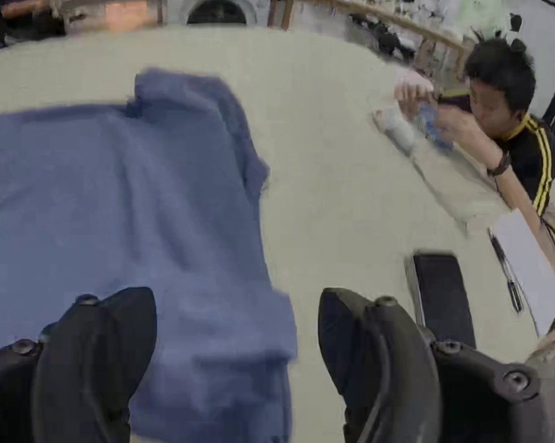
### Say how much deeper the surface at (426, 10) sits than the surface at (207, 94).
Something like 219.3 centimeters.

### The surface at (298, 87) to the surface at (426, 10), how far?
About 418.6 centimeters apart.

### The surface at (221, 118) nearer to the lens than the surface at (136, 202)? (yes/no)
No

### How much distance separates the camera from the surface at (263, 223)?
Its depth is about 28.0 centimeters.

